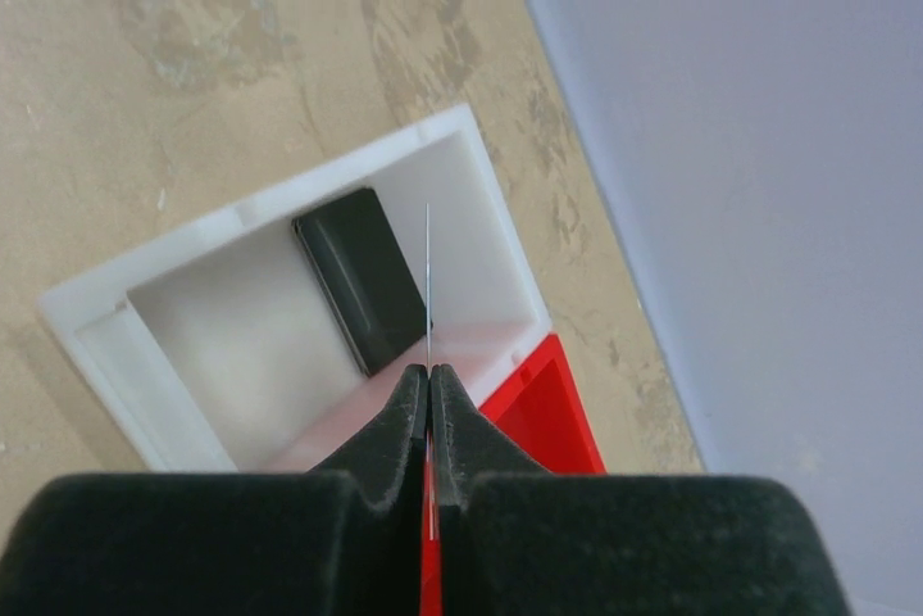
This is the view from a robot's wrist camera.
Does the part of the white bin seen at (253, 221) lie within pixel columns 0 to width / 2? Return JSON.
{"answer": "yes"}
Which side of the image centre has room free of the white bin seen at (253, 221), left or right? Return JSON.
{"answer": "right"}
